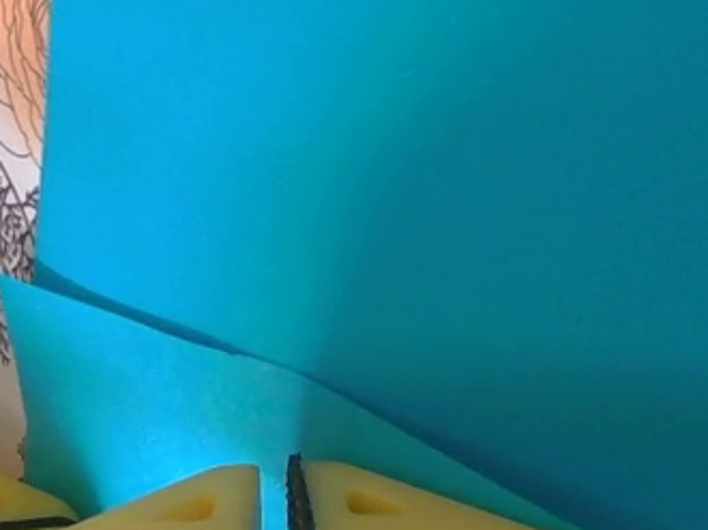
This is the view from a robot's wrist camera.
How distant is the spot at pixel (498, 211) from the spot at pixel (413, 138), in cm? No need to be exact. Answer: 1 centimetre.
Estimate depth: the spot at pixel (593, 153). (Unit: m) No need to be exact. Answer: 0.07 metres.
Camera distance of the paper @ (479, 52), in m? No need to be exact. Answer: 0.08 metres.
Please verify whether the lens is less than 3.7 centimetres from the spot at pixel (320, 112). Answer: No.
